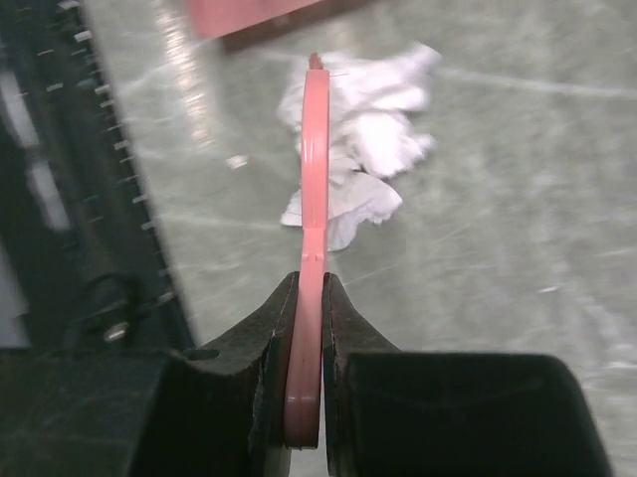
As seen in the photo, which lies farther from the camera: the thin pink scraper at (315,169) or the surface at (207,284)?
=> The surface at (207,284) is further.
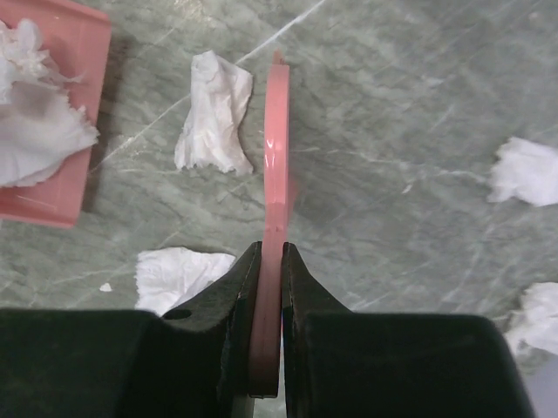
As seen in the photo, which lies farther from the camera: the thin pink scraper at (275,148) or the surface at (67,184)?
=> The surface at (67,184) is further.
